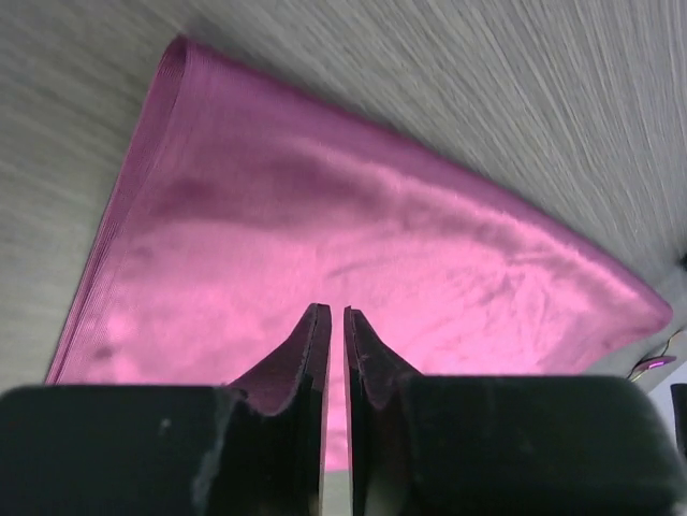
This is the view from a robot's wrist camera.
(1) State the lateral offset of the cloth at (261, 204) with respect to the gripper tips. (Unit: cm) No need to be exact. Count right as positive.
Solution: -3
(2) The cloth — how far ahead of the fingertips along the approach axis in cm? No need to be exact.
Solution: 4
